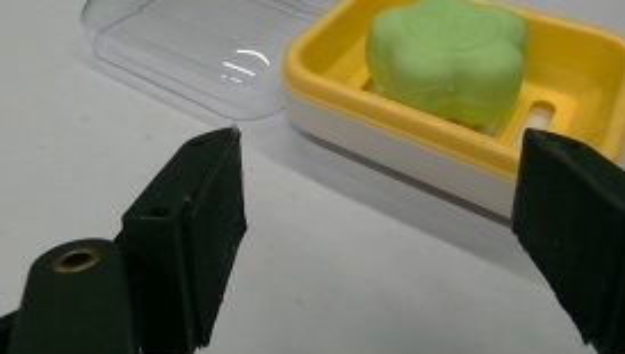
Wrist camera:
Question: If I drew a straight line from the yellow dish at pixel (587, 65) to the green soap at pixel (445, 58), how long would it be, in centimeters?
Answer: distance from the yellow dish at pixel (587, 65) to the green soap at pixel (445, 58) is roughly 7.3 centimeters

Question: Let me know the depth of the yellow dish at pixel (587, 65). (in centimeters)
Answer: The z-distance from the camera to the yellow dish at pixel (587, 65) is 20.2 centimeters.

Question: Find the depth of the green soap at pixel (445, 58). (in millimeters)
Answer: The camera sees the green soap at pixel (445, 58) at a depth of 176 millimeters.

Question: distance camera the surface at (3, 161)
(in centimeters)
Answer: The surface at (3, 161) has a depth from the camera of 22.2 centimeters.

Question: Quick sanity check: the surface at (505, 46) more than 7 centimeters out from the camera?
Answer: Yep

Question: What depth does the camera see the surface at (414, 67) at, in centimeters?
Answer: From where the picture was taken, the surface at (414, 67) is about 17.7 centimeters away.

